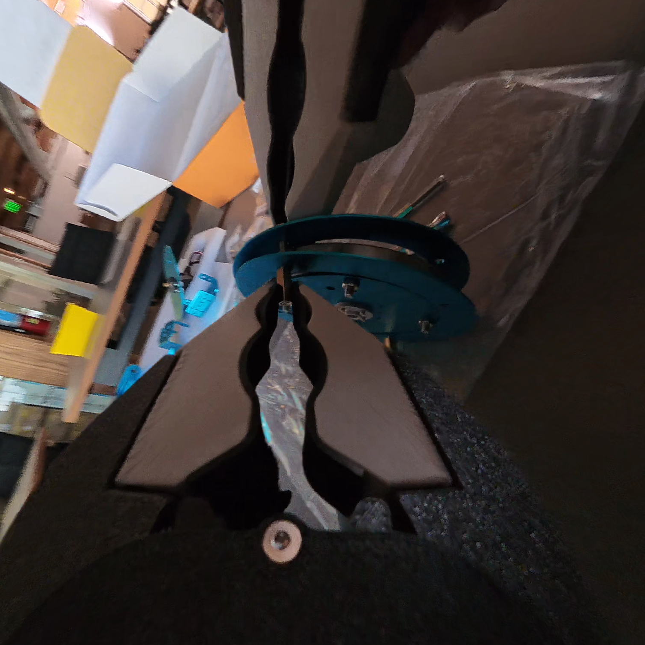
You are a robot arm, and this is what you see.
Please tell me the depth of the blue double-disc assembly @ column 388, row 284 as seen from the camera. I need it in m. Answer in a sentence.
It's about 0.144 meters away.

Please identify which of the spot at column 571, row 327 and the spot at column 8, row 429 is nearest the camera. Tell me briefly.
Going with the spot at column 571, row 327.

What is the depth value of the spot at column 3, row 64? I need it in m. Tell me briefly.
Looks like 0.849 meters.

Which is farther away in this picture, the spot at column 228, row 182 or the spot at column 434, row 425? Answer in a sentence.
The farther one is the spot at column 228, row 182.

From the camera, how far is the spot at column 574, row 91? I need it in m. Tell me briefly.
About 0.198 meters from the camera.

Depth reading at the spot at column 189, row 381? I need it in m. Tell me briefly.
Estimated at 0.082 meters.

